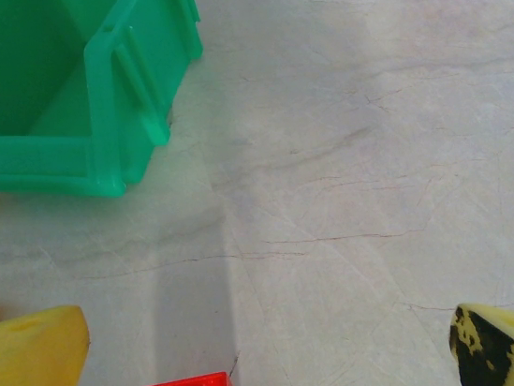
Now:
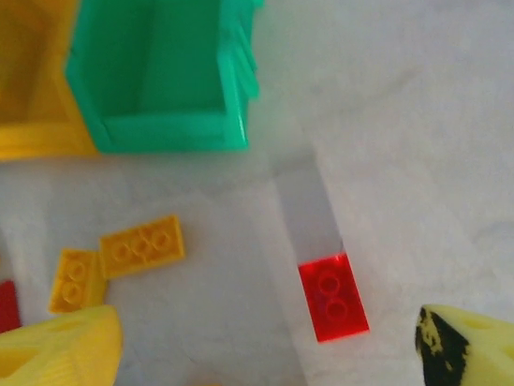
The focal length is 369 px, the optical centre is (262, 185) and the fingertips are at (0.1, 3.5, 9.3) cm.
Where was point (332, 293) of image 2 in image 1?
out of view
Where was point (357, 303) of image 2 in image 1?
out of view
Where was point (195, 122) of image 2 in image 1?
[52, 148]
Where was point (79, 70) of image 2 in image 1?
out of view
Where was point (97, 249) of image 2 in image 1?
out of view
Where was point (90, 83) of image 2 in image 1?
out of view
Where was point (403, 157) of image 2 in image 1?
[346, 232]
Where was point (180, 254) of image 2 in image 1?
out of view
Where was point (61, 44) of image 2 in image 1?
out of view
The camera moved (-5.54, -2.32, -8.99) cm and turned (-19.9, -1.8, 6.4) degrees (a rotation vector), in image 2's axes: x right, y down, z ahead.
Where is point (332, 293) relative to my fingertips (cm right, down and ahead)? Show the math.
In image 1: out of view, so can't triangulate
Depth by eye: about 22.4 cm
Right of the camera = (x - centre x) * depth / focal length = (332 - 262) * 22.4 / 369 = 4.2 cm
Down from the camera = (y - centre y) * depth / focal length = (293 - 185) * 22.4 / 369 = 6.6 cm
From the fingertips = (right, down, depth) - fingertips = (4.2, 6.6, 22.4) - (0.1, 3.5, 9.3) = (4.1, 3.1, 13.1) cm
Is that point where the fingertips would close? no
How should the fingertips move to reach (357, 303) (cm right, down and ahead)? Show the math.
In image 1: out of view, so can't triangulate
Depth by eye: about 21.9 cm
Right of the camera = (x - centre x) * depth / focal length = (357 - 262) * 21.9 / 369 = 5.6 cm
Down from the camera = (y - centre y) * depth / focal length = (303 - 185) * 21.9 / 369 = 7.0 cm
From the fingertips = (right, down, depth) - fingertips = (5.6, 7.0, 21.9) - (0.1, 3.5, 9.3) = (5.5, 3.5, 12.6) cm
Is that point where the fingertips would close? no
